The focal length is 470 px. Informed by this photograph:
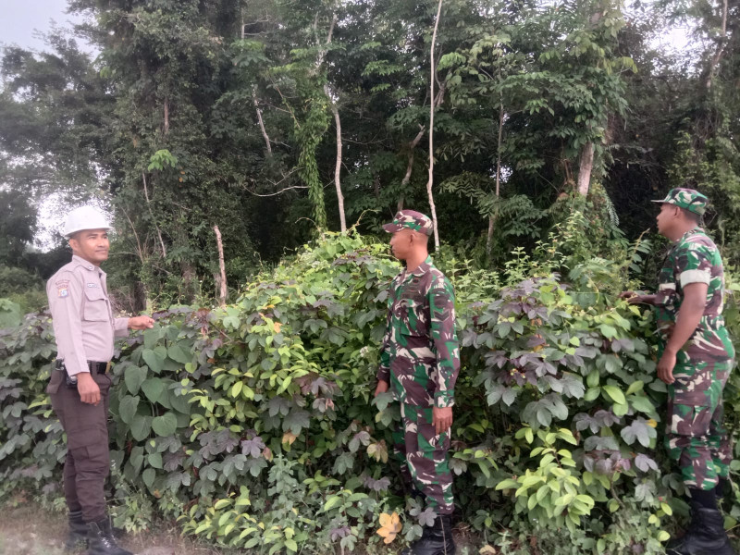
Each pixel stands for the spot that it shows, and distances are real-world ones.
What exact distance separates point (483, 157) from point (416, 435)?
39.5 ft

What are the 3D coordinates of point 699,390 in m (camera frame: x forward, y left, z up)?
(2.27, -1.60, -0.55)

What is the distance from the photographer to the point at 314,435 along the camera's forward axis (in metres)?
2.85

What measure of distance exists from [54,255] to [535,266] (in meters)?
25.7

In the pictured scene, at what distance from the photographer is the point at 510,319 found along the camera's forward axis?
232 cm

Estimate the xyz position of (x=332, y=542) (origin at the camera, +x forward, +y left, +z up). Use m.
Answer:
(2.42, 0.19, -1.38)

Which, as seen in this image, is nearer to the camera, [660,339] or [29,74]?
[660,339]

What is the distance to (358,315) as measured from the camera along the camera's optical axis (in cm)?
282

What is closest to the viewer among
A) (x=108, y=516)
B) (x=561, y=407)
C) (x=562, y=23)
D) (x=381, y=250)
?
(x=561, y=407)

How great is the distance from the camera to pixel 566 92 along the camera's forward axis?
9.66 m

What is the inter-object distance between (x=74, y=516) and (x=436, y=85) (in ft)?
41.3

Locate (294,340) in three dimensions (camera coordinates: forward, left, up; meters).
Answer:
(2.68, 0.43, -0.36)

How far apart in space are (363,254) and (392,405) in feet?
3.46

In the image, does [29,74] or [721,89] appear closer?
[721,89]

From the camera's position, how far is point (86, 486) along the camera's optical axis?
2.51 meters

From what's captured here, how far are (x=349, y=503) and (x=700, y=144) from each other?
40.6 ft

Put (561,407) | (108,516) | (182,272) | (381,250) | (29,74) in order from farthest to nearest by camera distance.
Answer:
(29,74), (182,272), (381,250), (108,516), (561,407)

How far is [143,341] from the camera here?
117 inches

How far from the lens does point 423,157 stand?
14.3 metres

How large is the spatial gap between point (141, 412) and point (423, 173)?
12.6 m

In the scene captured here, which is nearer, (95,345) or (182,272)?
(95,345)

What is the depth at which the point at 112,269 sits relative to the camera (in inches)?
590

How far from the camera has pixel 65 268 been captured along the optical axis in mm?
2557
